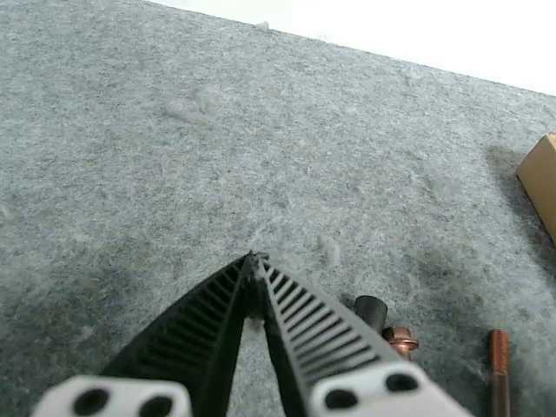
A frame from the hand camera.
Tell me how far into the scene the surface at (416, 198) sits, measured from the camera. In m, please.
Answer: 0.280 metres.
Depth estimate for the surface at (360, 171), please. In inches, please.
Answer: 11.3 inches.
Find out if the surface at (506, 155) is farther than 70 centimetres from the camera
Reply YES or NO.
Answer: NO.
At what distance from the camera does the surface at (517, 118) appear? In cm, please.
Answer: 38.5 centimetres.
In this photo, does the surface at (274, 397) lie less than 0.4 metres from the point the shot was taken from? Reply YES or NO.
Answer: YES.
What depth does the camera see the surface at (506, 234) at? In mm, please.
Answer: 275 millimetres.
